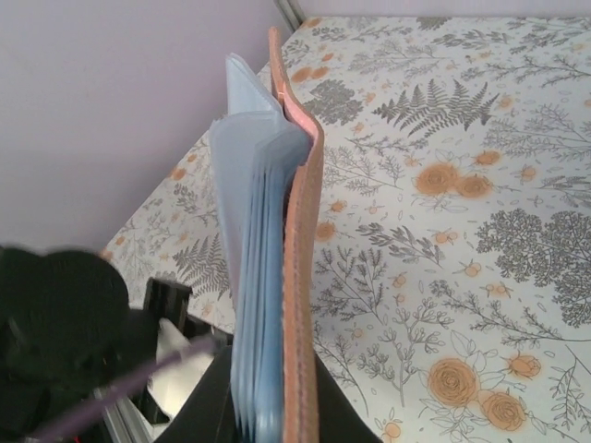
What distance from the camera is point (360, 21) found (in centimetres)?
71.9

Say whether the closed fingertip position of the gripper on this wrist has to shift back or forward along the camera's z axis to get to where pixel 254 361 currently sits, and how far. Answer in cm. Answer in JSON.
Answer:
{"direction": "back", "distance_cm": 3.1}

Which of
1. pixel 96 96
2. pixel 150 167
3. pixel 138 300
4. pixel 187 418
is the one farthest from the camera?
pixel 150 167

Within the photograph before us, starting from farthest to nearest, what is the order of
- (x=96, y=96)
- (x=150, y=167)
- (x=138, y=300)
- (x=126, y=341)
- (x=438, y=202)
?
(x=150, y=167), (x=96, y=96), (x=138, y=300), (x=438, y=202), (x=126, y=341)

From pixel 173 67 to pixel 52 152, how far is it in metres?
0.265

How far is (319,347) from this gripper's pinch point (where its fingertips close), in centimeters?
33.8

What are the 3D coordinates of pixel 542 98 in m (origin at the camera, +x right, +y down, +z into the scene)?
(0.271, -0.136, 0.457)

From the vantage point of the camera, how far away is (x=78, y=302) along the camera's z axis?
0.192m

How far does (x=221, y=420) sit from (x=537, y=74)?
545 millimetres

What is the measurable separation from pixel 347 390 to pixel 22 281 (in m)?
0.300

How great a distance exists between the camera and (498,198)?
416 millimetres

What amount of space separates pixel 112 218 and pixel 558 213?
0.707 m

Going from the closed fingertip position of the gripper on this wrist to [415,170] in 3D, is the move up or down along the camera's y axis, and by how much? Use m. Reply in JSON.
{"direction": "up", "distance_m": 0.096}

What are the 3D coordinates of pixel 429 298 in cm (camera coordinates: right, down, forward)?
(12.9, 7.5, 39.3)

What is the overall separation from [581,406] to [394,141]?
0.336 meters

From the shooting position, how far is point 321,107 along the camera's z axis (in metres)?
0.638

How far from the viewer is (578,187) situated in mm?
386

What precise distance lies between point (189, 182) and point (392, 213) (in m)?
0.390

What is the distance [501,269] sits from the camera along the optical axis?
0.377m

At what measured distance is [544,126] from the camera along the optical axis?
43.7 centimetres

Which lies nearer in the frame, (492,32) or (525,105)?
(525,105)

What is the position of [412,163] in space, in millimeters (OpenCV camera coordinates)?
(140, -69, 491)

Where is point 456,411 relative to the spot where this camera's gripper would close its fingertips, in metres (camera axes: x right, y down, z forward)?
(0.137, 0.121, 0.237)

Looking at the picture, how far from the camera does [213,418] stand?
0.059 metres

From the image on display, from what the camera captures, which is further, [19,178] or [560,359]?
[19,178]

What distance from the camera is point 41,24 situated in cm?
56.9

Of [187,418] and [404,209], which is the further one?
[404,209]
